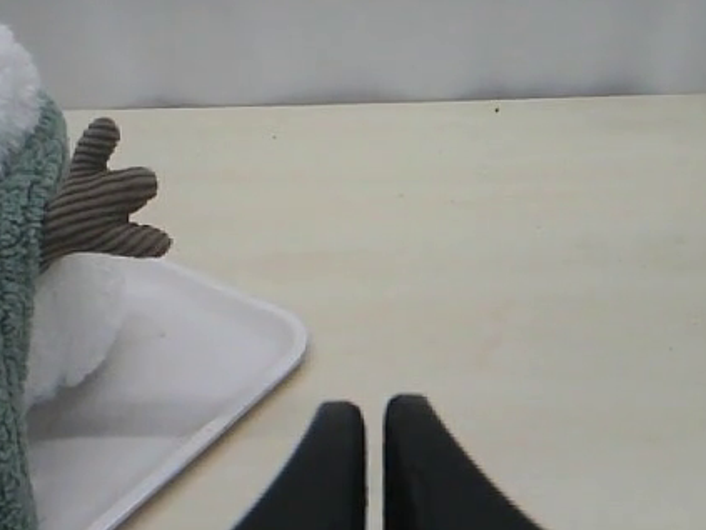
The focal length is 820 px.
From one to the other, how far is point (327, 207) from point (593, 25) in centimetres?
30.0

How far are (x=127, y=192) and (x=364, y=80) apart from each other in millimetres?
414

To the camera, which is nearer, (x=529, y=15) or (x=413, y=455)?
(x=413, y=455)

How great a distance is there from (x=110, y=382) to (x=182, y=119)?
32.7cm

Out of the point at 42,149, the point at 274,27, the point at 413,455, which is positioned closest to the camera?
the point at 413,455

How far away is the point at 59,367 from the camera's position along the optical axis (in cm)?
36.4

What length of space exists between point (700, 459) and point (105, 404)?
272 mm

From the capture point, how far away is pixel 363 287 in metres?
0.475

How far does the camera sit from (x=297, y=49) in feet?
2.238

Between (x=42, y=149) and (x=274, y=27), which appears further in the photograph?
(x=274, y=27)

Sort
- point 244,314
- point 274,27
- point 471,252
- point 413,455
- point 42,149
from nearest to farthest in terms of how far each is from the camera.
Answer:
point 413,455 < point 42,149 < point 244,314 < point 471,252 < point 274,27

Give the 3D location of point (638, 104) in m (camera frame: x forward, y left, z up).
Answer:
(0.702, -0.241, 0.136)

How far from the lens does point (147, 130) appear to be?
0.656m

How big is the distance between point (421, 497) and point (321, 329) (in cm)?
35.7

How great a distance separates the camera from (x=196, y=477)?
13.95 inches

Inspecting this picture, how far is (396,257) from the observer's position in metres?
0.502

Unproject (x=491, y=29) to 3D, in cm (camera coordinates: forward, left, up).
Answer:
(68.4, -11.4, 19.5)

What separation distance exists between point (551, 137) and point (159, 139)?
30.7cm

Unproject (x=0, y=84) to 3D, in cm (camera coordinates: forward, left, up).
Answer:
(31.9, 13.6, 7.0)

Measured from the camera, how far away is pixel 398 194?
569 millimetres

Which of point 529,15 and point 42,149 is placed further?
point 529,15

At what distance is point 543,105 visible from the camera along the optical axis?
0.702m

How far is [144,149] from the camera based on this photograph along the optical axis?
24.78 inches
